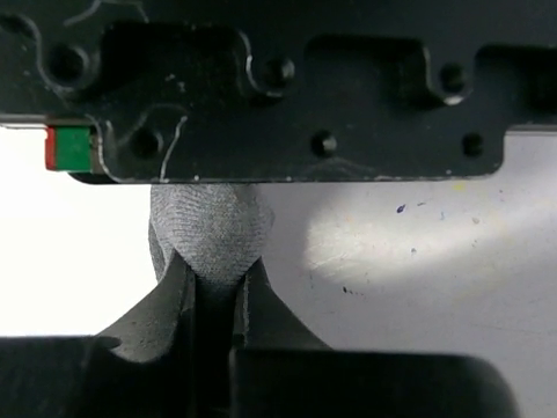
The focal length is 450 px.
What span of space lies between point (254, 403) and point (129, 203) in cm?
15.0

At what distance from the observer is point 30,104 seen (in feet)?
0.145

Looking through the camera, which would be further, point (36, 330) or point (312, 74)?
point (36, 330)

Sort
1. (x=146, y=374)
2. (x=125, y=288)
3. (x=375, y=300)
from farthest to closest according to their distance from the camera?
(x=125, y=288) → (x=375, y=300) → (x=146, y=374)

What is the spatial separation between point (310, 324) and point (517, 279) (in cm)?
6.3

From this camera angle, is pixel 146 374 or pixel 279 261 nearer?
pixel 146 374

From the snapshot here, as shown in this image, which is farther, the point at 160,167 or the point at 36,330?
the point at 36,330

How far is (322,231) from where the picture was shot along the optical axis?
0.152 metres

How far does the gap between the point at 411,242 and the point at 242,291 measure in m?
0.064

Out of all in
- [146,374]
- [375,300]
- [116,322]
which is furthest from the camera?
[375,300]

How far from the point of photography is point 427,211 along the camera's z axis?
144 mm

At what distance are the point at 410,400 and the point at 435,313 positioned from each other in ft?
0.386

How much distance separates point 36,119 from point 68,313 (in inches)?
5.92

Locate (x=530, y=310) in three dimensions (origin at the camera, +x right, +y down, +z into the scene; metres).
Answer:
(0.073, 0.029, 0.136)

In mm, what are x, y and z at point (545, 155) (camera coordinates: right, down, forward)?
(78, -16, 136)

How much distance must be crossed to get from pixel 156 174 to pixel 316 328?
0.113 m

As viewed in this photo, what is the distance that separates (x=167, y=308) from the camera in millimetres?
92

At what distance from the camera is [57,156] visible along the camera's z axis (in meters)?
0.052

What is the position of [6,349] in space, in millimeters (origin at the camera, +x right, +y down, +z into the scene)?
(-20, 11, 33)

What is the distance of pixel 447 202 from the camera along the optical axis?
0.142 metres

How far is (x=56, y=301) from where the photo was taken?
0.177 metres

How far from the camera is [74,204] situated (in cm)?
17.6

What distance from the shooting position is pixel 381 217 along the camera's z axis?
0.147 metres
